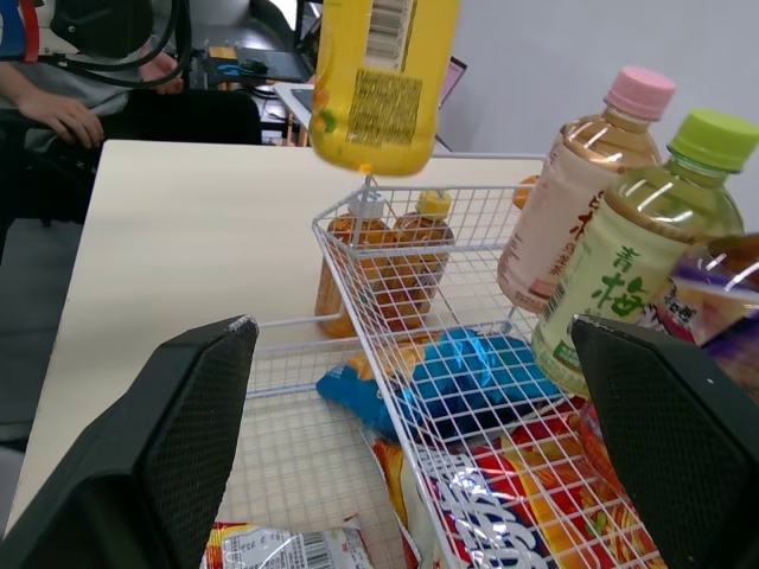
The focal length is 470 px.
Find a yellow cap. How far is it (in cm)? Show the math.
Position in the image: (433, 204)
Opposite edges: (418, 203), (450, 206)
Size in the image = sqrt((450 - 418)^2 + (206 - 203)^2) = 32 px
Physical size: about 2.8 cm
Depth = focal length * physical size / size in the image = 470 * 2.8 / 32 = 41.1 cm
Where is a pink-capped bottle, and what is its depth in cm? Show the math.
Position in the image: (597, 147)
Opposite edges: (500, 286), (663, 76)
Size in the image = sqrt((663 - 500)^2 + (286 - 76)^2) = 266 px
Physical size: about 15.0 cm
Depth = focal length * physical size / size in the image = 470 * 15.0 / 266 = 26.5 cm
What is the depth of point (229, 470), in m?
0.085
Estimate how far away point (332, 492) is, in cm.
33.9
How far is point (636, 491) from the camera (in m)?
0.080
